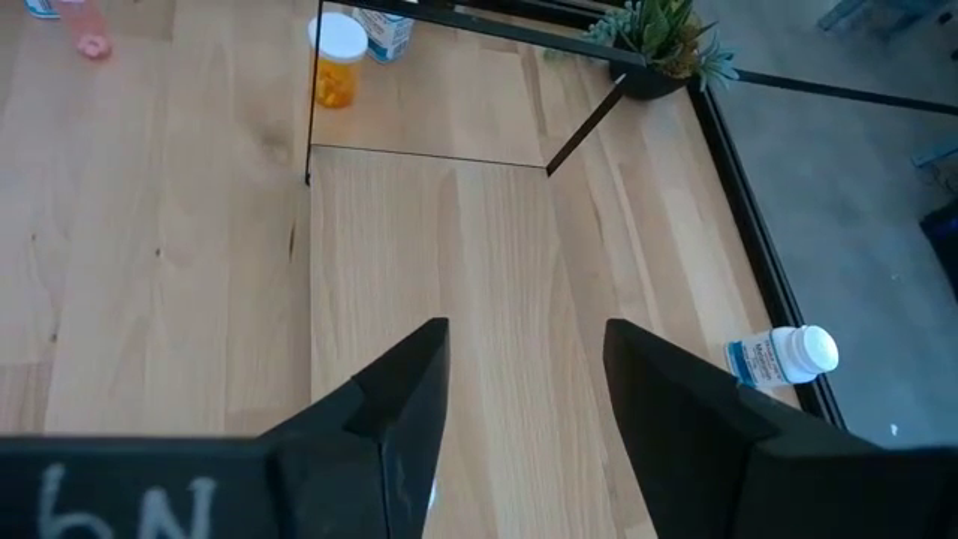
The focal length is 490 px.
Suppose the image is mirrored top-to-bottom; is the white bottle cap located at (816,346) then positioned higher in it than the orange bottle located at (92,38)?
Yes.
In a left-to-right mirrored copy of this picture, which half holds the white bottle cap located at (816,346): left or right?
Left.
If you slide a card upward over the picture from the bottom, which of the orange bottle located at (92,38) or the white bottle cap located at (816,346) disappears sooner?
The white bottle cap.
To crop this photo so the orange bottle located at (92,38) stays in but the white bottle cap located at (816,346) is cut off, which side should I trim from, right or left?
Right.
